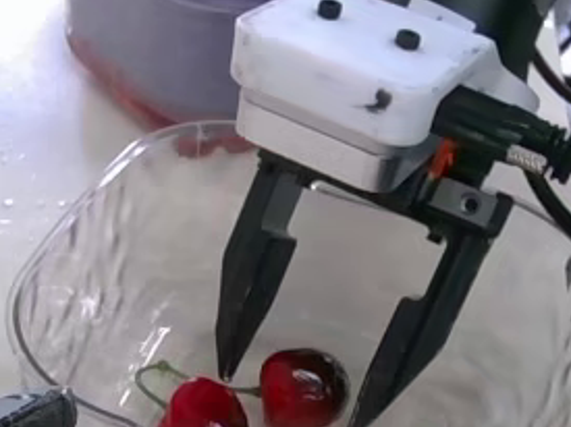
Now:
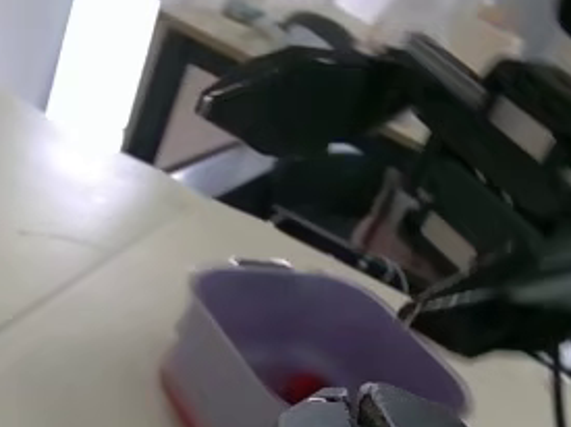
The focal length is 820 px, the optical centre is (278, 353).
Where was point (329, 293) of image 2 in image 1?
out of view
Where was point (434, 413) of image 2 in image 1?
on the gripper
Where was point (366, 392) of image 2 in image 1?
on the gripper
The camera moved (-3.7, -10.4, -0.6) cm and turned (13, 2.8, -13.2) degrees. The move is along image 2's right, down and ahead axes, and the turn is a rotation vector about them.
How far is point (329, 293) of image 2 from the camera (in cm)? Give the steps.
Same point in image 1: out of view, so can't triangulate
Depth by eye ≈ 53.7 cm
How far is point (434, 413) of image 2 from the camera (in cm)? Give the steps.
Same point in image 1: it moves with the camera, so can't triangulate
Depth by eye ≈ 8.3 cm
